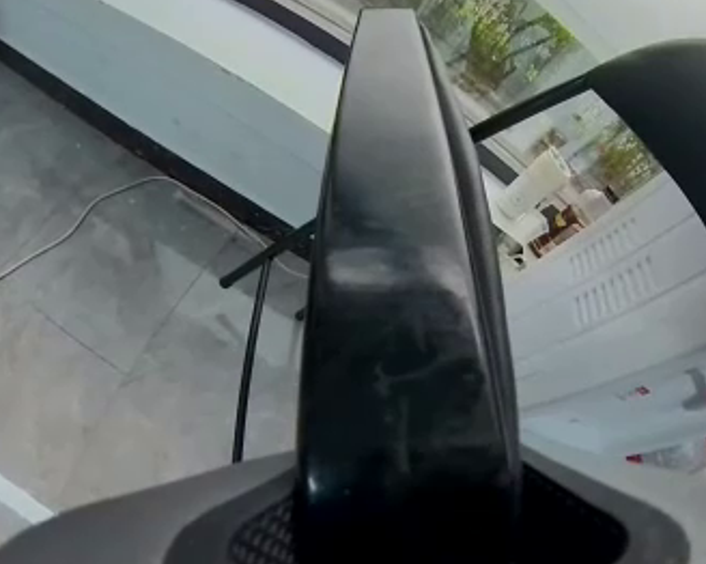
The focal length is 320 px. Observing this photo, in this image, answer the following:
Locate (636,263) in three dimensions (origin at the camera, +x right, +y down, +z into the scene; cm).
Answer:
(33.8, -2.3, 30.0)

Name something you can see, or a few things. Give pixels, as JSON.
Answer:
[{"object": "seat", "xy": [399, 356]}]

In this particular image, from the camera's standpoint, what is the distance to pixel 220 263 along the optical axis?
77.9cm

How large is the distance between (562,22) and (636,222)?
1.779 feet

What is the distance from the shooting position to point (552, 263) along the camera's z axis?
1.505 ft

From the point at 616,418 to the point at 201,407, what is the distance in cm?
73.2

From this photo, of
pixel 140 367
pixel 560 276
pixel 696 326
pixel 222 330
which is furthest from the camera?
pixel 222 330

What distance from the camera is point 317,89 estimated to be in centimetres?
63.3

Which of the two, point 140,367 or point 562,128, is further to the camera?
point 562,128

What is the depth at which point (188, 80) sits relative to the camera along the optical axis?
588mm

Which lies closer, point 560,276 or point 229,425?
point 560,276

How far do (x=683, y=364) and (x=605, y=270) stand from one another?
0.169 metres

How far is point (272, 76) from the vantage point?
589mm

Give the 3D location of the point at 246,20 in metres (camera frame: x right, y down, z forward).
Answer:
(-0.280, -0.615, 0.661)

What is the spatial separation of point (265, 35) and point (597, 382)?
0.911 metres

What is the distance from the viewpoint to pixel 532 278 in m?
0.489

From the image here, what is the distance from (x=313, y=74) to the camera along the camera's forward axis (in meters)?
0.653

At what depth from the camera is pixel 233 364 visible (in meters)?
0.683
